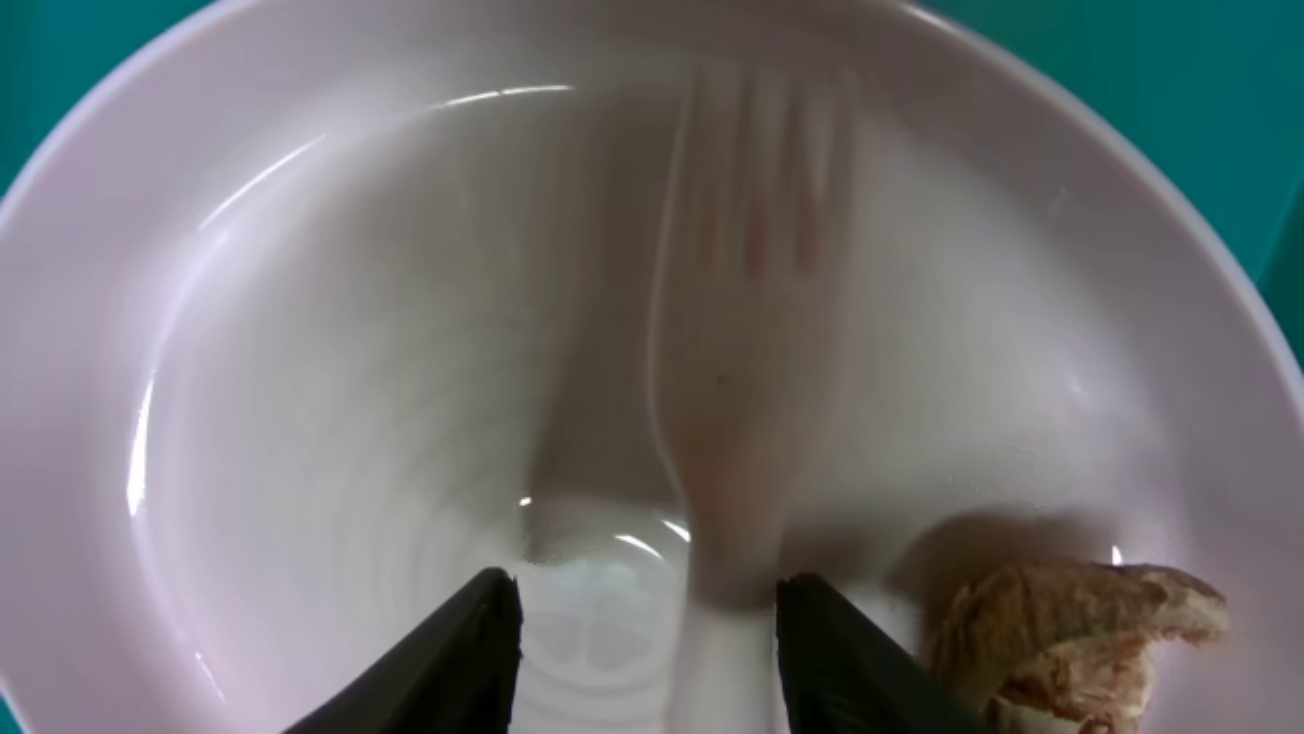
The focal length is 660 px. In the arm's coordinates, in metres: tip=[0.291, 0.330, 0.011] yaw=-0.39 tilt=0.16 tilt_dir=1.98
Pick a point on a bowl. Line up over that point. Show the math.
Bowl: at (329, 215)
Spot straight below the gripper: (652, 565)
Error right in the image ≈ -0.045 m
Error up in the image ≈ 0.053 m
Image right, in the arm's axes = (cos(yaw), sin(yaw)) = (cos(-0.39), sin(-0.39)) = (0.925, -0.380)
Image up, in the arm's axes = (-sin(yaw), cos(yaw)) = (0.380, 0.925)
Move = error right × image right + error up × image up = -0.045 × (0.925, -0.380) + 0.053 × (0.380, 0.925) = (-0.021, 0.066) m
New position = tip + move = (0.291, 0.330) + (-0.021, 0.066) = (0.270, 0.396) m
Length of the move = √((-0.021)² + 0.066²) = 0.069 m
Lined up to begin with (within 0.02 m)? 0.069 ≥ 0.02, so no
